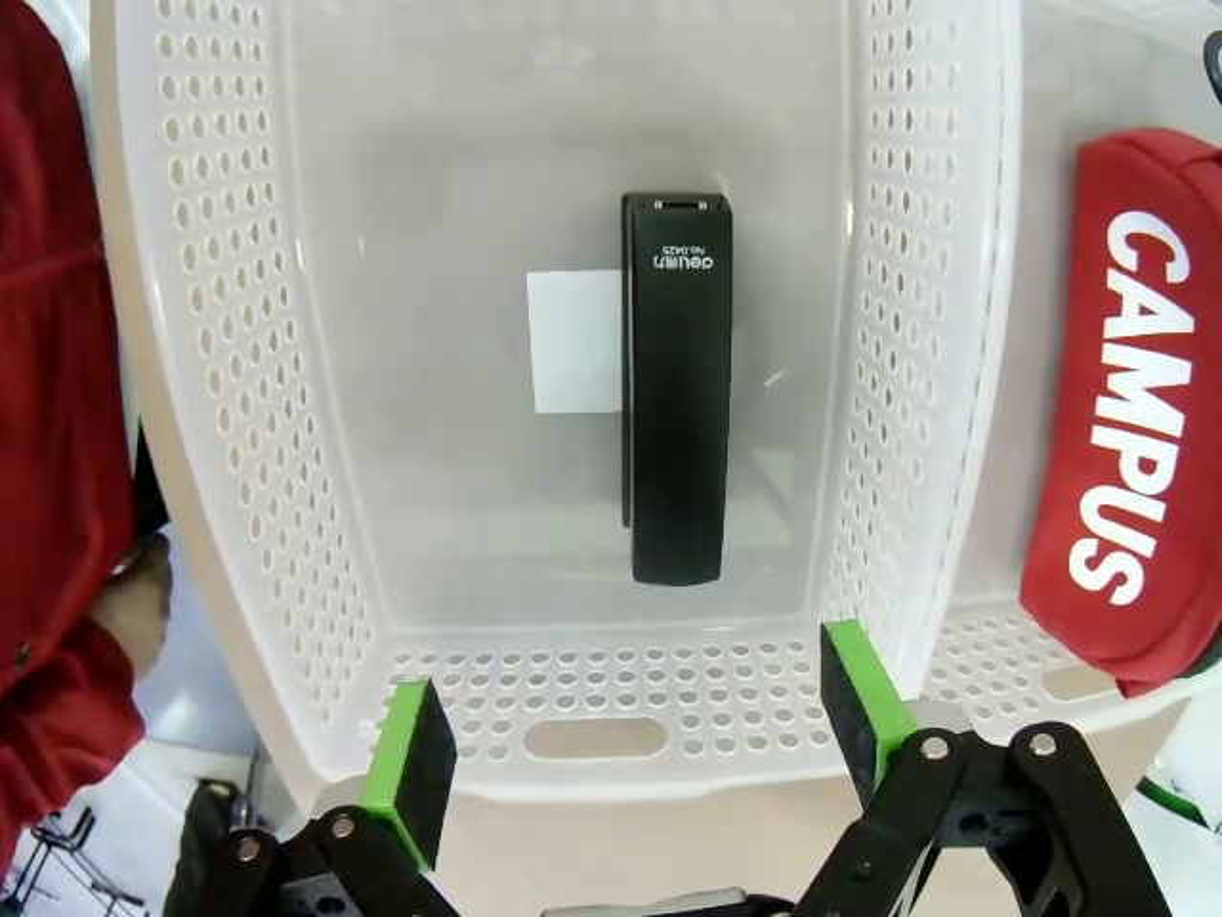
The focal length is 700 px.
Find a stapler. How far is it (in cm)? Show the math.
Position in the image: (678, 386)
Edge pixels: (674, 585), (678, 194)
Apparent size = sqrt((678 - 674)**2 + (585 - 194)**2) = 391 px
Physical size ~ 11.8 cm
Depth = focal length * physical size / apparent size = 700 * 11.8 / 391 = 21.1 cm
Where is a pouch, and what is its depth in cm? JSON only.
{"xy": [1121, 411], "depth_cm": 20.4}
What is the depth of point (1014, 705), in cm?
23.8
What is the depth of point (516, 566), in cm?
27.2
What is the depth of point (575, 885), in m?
0.40
